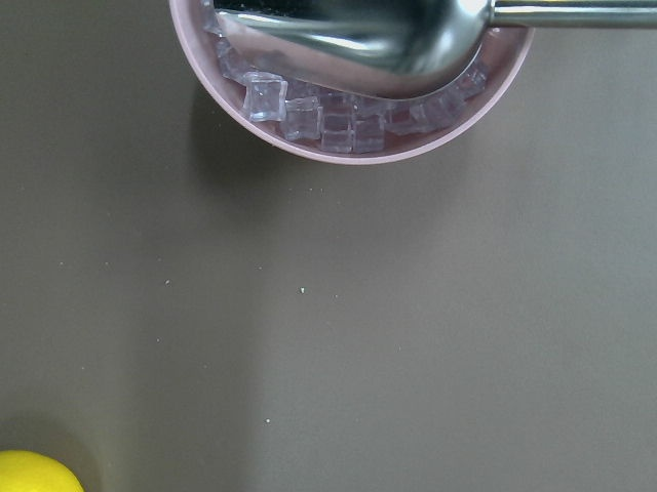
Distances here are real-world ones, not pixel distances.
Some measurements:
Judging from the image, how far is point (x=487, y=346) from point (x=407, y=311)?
The distance of point (x=487, y=346) from point (x=407, y=311) is about 0.066m.

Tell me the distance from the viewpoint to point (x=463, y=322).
The camera is separated from point (x=463, y=322) by 0.356m.

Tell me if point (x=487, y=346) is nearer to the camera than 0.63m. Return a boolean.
true

